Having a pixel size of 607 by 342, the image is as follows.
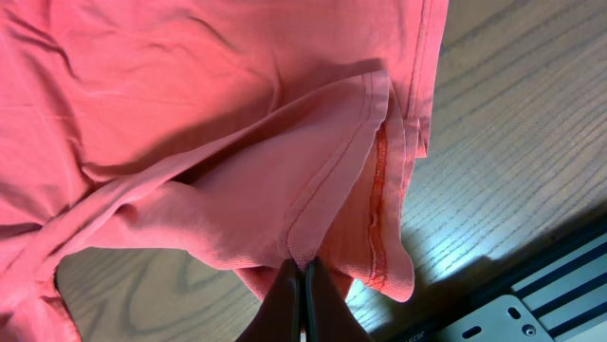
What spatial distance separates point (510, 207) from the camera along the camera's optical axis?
248mm

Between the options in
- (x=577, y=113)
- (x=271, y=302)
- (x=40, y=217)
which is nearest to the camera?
(x=271, y=302)

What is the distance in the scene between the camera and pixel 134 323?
1.142 ft

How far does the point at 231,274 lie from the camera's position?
311 millimetres

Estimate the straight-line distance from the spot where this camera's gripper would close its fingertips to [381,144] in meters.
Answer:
0.16

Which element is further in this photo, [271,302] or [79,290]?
[79,290]

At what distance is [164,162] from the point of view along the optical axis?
11.14 inches

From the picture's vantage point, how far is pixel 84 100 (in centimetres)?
29.7

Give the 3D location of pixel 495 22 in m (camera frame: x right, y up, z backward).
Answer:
(0.145, 0.110, -0.227)

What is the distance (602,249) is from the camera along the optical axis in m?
0.23

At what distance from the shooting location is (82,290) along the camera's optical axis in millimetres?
355

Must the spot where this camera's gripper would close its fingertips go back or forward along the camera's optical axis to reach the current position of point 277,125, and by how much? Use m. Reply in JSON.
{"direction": "forward", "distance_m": 0.162}

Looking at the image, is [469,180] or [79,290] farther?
[79,290]

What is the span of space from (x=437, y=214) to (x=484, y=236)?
0.04 m

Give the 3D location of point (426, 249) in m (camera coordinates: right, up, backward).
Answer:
(0.110, -0.069, -0.268)

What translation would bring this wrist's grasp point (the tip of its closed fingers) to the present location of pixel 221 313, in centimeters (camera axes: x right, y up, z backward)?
(-8.3, -11.6, -22.7)

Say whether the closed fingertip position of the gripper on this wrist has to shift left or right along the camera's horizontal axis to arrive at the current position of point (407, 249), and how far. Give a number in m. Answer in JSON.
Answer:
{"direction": "right", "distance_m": 0.094}

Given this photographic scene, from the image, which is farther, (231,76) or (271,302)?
(231,76)

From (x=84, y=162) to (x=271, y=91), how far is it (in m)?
0.21

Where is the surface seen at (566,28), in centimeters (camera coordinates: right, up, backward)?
(19.1, 10.1, -22.0)

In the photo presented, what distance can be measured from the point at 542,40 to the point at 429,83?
0.08 m

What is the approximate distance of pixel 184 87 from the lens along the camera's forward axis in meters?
0.28

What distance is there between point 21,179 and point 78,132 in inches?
3.68

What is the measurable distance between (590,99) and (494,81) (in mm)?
67

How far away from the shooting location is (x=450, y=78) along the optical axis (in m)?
0.24

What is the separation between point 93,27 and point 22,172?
7.13 inches

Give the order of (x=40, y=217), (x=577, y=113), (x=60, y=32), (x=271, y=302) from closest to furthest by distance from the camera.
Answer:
(x=271, y=302)
(x=577, y=113)
(x=60, y=32)
(x=40, y=217)
